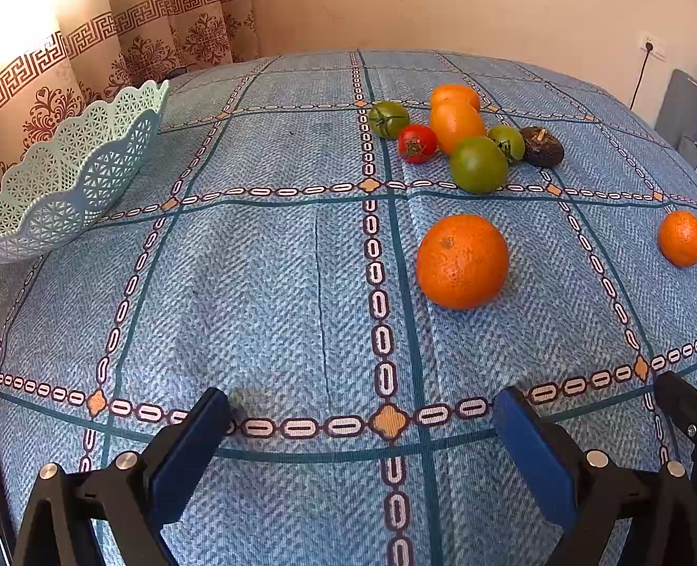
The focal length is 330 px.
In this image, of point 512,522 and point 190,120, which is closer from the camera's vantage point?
point 512,522

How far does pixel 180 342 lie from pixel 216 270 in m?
0.04

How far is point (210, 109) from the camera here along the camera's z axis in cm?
27.3

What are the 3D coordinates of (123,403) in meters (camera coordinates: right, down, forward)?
(-0.095, 0.049, 0.106)

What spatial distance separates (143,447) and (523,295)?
0.573ft

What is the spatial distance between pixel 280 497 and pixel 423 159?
0.19 metres

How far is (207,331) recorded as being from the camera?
129 mm

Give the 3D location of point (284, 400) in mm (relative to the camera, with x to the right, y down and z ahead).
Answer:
(-23, 43, 112)

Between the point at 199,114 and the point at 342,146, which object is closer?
the point at 342,146

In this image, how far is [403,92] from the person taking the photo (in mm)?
271

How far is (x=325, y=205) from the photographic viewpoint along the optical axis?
0.17 m

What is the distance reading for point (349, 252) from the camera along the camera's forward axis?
0.15 meters

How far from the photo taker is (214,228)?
0.16 m

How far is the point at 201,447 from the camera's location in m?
0.08

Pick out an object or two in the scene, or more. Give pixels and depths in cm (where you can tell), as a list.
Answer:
- pale green lattice basket (67,177)
- smaller orange (681,238)
- blue patterned cloth (256,281): 14.5 cm

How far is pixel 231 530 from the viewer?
0.08 metres

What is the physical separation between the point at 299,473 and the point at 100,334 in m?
0.12
